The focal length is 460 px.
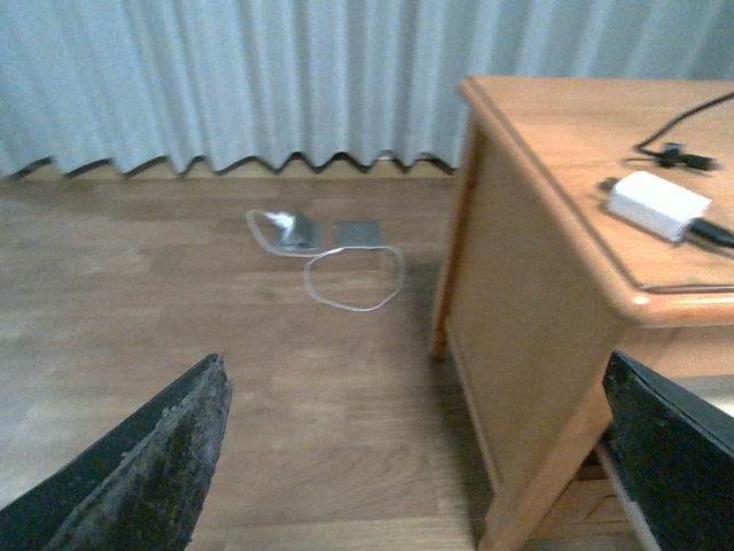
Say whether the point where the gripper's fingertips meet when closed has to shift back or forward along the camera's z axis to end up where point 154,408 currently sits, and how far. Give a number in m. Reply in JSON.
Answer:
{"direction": "back", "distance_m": 0.024}

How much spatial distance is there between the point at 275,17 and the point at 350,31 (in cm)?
21.4

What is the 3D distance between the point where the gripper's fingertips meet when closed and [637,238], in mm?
279

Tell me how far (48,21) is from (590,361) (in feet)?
4.908

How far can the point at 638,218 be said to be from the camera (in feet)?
1.044

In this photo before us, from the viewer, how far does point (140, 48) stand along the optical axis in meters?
1.254

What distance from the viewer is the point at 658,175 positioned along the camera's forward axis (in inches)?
15.32

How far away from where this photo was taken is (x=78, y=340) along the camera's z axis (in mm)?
942

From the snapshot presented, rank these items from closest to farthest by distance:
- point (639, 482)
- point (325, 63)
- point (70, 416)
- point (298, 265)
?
point (639, 482), point (70, 416), point (298, 265), point (325, 63)

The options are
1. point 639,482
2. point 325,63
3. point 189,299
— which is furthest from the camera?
point 325,63

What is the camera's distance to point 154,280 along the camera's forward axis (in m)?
1.103

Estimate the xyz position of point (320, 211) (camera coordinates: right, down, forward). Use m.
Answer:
(-0.141, -0.216, 1.403)

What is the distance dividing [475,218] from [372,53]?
36.83 inches

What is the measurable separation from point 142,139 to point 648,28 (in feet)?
5.243

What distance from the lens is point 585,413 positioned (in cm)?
36.5

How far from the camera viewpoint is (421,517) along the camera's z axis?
0.684 meters

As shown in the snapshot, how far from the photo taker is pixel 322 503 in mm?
698

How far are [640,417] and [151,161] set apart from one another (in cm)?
170.6

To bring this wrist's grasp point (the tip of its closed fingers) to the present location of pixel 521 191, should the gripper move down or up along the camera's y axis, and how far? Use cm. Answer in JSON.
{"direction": "up", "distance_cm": 11.5}

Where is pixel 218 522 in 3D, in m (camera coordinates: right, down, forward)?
(-0.218, 0.354, 0.669)

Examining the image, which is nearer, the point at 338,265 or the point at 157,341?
the point at 157,341

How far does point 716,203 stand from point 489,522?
1.503 feet

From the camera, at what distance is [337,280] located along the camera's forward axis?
1134 mm

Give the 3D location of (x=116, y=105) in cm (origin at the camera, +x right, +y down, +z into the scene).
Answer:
(-74.0, -52.3, 134.0)

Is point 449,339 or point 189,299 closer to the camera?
point 449,339

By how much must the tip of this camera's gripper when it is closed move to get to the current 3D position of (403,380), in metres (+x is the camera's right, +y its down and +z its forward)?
(0.062, 0.169, 0.790)
